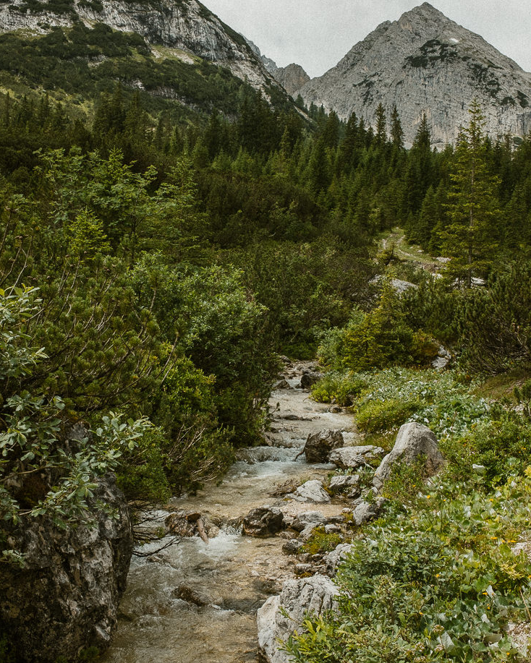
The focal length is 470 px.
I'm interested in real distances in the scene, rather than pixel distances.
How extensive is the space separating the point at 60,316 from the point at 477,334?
9747 millimetres

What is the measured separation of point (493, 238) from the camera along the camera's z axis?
43.8 m

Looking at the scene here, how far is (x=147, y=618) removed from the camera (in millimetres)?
5095

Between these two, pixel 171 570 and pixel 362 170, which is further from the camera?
pixel 362 170

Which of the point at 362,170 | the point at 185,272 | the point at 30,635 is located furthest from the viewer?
the point at 362,170

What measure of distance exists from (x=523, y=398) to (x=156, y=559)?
638cm

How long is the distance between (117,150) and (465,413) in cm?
2007

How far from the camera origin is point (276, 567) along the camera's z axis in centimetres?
616

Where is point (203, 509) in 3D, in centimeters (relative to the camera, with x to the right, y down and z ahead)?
(-105, 302, 789)

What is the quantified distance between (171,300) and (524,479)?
8.00m

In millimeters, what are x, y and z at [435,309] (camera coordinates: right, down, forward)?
(6439, -852, 17700)

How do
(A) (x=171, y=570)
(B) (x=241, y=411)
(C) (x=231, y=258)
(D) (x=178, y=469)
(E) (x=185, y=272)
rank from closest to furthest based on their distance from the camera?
(A) (x=171, y=570)
(D) (x=178, y=469)
(B) (x=241, y=411)
(E) (x=185, y=272)
(C) (x=231, y=258)

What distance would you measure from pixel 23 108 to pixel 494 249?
5523 cm

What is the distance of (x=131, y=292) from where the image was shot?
5182mm

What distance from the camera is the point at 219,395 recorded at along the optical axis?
34.3ft

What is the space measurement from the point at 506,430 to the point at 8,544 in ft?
20.1

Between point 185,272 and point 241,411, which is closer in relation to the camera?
point 241,411

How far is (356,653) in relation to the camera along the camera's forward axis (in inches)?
131

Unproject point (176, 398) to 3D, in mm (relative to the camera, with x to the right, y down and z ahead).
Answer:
(-1646, 1248, 8624)

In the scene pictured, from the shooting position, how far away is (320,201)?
181 ft

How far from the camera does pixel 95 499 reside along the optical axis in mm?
4510

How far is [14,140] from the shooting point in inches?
1147
